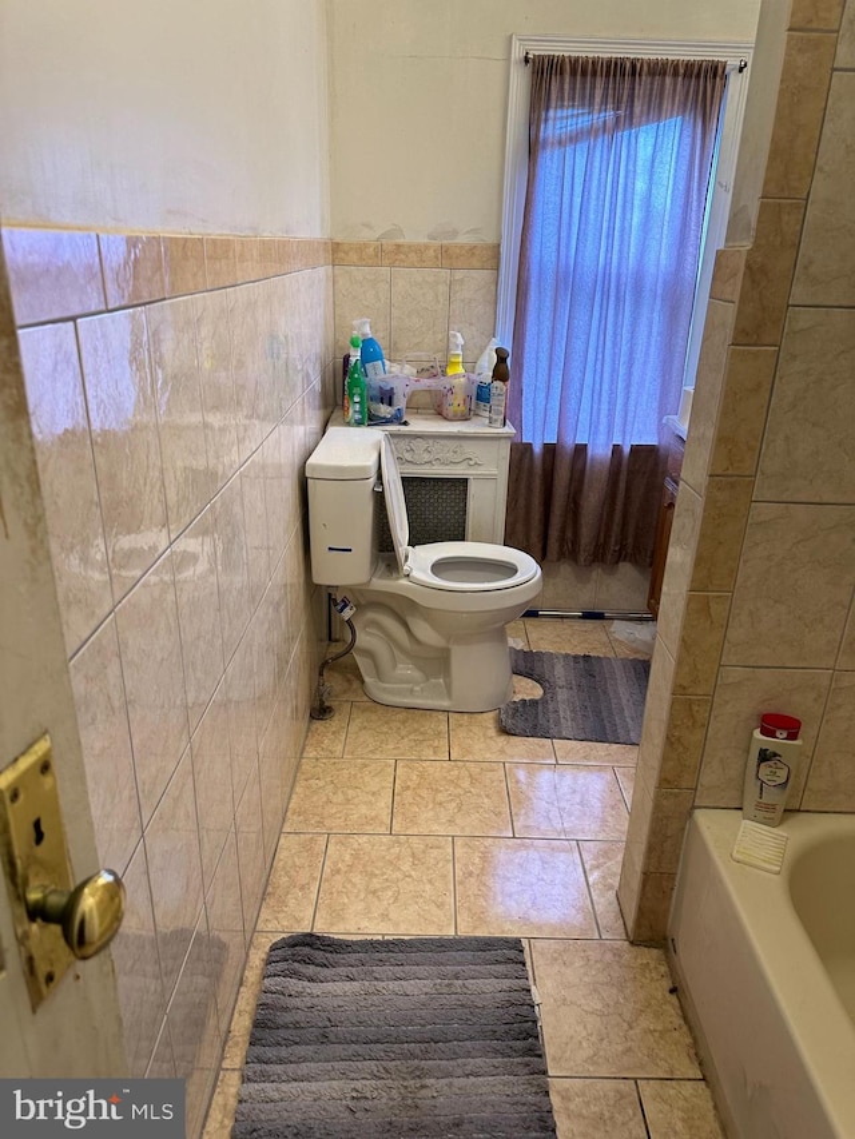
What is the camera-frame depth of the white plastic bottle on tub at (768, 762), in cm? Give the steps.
Edge pixels: (781, 713), (760, 824)
Real size across the line of sight ≈ 21.4 cm
Size in the image = √((781 − 760)² + (824 − 713)²) = 113 px
Focal length ≈ 790 px
Distance = focal length × real size ÷ size in the image = 790 × 21.4 ÷ 113 = 149.6 cm
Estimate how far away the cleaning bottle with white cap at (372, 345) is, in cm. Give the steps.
Edge pixels: (362, 318), (377, 377)
Real size across the line of sight ≈ 21.0 cm
Size in the image = √((377 − 362)² + (377 − 318)²) = 61 px
Distance = focal length × real size ÷ size in the image = 790 × 21.0 ÷ 61 = 272.0 cm
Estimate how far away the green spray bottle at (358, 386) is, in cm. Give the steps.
Edge pixels: (353, 335), (357, 426)
Real size across the line of sight ≈ 31.0 cm
Size in the image = √((357 − 353)² + (426 − 335)²) = 91 px
Distance = focal length × real size ÷ size in the image = 790 × 31.0 ÷ 91 = 269.1 cm
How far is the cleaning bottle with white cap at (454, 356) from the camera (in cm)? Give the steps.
Edge pixels: (455, 331), (455, 375)
Real size across the line of sight ≈ 16.1 cm
Size in the image = 375 − 331 = 44 px
Distance = focal length × real size ÷ size in the image = 790 × 16.1 ÷ 44 = 289.1 cm
